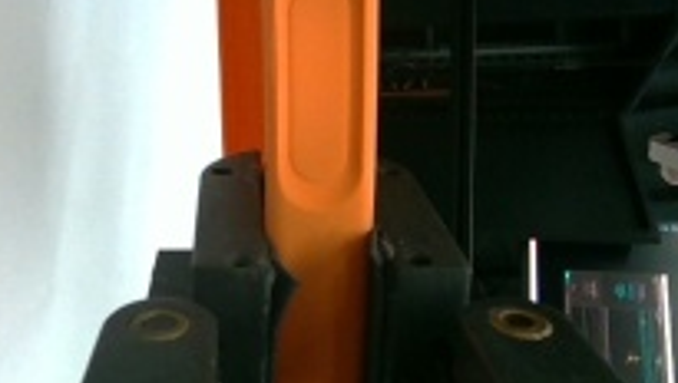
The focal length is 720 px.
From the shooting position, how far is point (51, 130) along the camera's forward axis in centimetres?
18.5

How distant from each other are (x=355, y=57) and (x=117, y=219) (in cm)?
17.5

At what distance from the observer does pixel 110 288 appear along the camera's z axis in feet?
0.722

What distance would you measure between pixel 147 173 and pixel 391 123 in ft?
6.341

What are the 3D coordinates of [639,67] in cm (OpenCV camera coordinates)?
(75.8, -31.9, 194.6)

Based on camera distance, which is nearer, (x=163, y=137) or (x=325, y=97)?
(x=325, y=97)

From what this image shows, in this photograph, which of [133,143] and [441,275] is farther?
[133,143]

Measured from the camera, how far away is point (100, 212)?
21.3cm

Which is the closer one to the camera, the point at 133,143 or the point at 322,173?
the point at 322,173

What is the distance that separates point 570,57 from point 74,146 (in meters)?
1.974

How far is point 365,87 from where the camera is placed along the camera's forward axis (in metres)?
0.067

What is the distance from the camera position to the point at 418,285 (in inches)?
2.68

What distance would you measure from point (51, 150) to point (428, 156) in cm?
191.9

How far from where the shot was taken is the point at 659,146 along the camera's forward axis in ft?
0.544

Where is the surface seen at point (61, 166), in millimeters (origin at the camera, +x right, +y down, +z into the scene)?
(-77, -7, 190)

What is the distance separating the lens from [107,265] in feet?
0.715

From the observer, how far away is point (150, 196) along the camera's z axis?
248 mm
